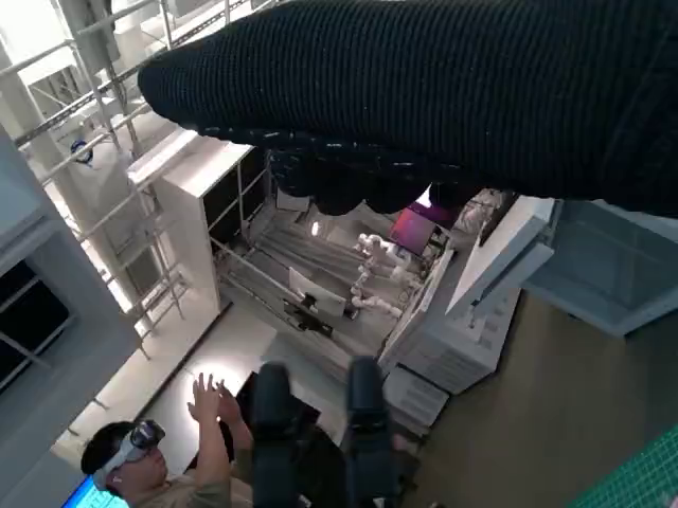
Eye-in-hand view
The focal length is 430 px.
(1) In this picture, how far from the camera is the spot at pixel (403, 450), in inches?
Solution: 158.5
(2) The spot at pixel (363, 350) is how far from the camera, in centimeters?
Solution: 457.7
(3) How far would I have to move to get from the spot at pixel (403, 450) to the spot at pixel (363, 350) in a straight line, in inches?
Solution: 41.2
